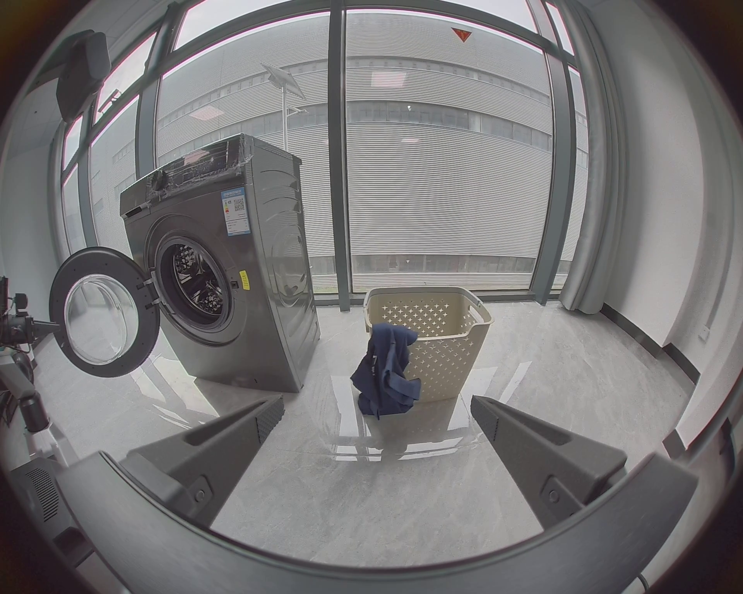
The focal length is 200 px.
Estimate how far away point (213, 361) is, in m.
0.628
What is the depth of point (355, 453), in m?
0.506
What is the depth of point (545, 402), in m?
0.579
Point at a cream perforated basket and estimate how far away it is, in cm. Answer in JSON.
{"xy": [450, 320], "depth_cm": 76.0}
